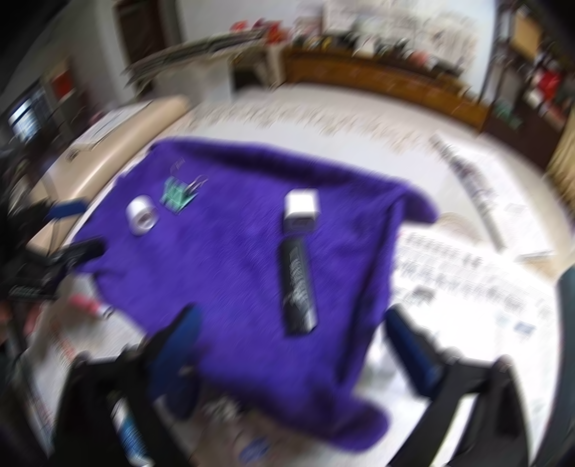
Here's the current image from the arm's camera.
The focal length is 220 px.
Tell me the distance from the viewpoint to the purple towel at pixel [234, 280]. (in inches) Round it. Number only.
7

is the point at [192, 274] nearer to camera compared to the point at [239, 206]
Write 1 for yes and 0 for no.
1

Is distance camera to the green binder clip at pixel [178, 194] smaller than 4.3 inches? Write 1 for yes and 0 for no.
0

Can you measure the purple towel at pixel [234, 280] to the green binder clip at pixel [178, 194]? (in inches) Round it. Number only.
5

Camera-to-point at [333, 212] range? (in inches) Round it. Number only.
8

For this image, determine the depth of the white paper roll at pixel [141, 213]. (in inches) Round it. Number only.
8

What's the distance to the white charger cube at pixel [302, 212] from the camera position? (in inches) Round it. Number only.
7

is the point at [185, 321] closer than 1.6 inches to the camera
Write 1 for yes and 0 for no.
0

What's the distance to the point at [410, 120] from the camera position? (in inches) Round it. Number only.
48

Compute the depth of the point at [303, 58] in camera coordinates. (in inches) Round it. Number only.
54

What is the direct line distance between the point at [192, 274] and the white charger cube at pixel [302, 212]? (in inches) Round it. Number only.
4

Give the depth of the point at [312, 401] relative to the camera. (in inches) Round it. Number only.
4

